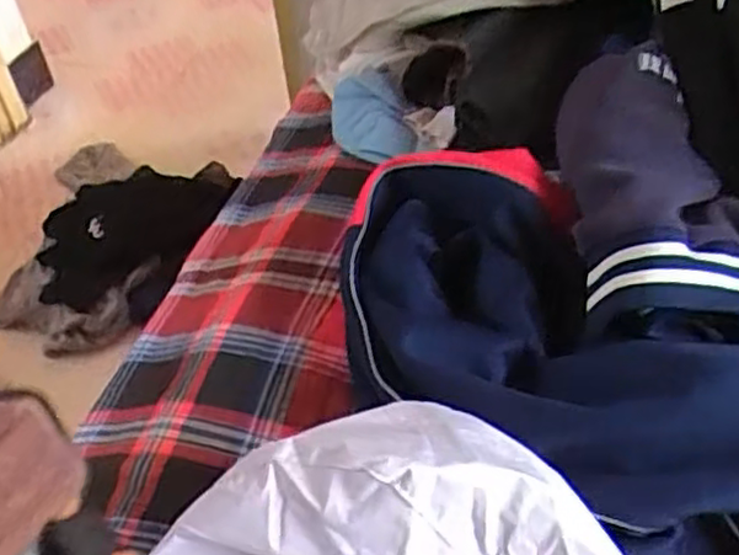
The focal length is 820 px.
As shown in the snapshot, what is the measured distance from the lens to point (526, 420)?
476 mm

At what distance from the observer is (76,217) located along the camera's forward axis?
1410mm

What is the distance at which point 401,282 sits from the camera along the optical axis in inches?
22.08

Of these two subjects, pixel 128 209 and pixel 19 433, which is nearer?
pixel 19 433

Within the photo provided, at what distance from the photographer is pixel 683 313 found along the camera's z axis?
50.9cm

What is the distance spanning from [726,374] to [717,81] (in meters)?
0.234

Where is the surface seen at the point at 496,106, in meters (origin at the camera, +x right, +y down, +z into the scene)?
(0.112, -0.151, 0.728)

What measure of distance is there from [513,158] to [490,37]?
0.202 meters

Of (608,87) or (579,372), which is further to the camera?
(608,87)

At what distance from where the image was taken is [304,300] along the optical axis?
0.635 meters

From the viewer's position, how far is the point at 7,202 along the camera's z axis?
1.627 meters

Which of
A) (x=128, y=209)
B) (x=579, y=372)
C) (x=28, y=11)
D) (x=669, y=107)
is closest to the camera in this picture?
(x=579, y=372)

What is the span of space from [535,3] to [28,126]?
1.391m

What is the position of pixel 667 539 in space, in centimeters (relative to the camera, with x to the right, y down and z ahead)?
(15.9, 14.0, 44.2)

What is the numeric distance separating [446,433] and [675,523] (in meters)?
0.131

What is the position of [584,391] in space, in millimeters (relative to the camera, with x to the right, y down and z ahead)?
(129, 69, 496)

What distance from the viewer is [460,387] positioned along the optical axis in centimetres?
50.0

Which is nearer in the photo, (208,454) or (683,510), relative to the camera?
(683,510)

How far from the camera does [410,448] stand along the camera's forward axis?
1.413 ft

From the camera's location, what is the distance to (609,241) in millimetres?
531

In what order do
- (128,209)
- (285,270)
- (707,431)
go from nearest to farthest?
(707,431) → (285,270) → (128,209)

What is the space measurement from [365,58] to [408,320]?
405 mm

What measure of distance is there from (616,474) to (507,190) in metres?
0.217
